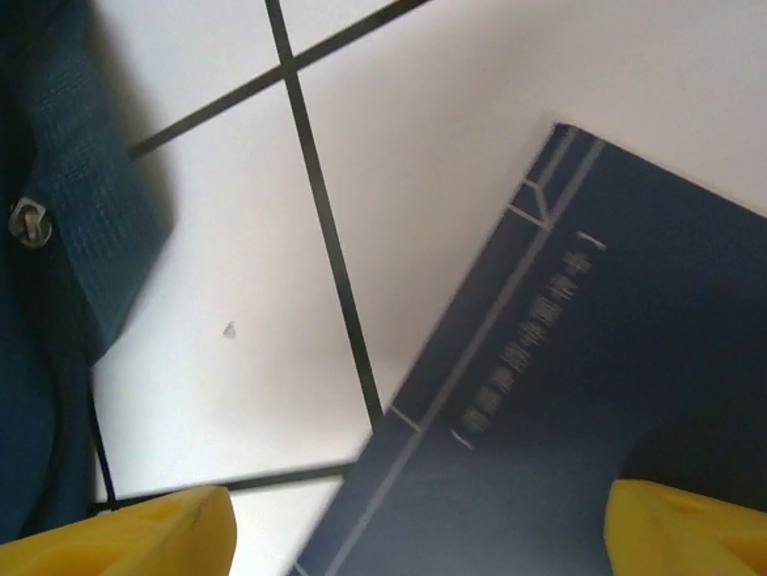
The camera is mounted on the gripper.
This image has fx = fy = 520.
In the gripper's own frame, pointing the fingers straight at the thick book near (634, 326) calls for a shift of 3.8 cm to the right and 3.0 cm up.
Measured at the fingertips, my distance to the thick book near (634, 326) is 5.1 cm.
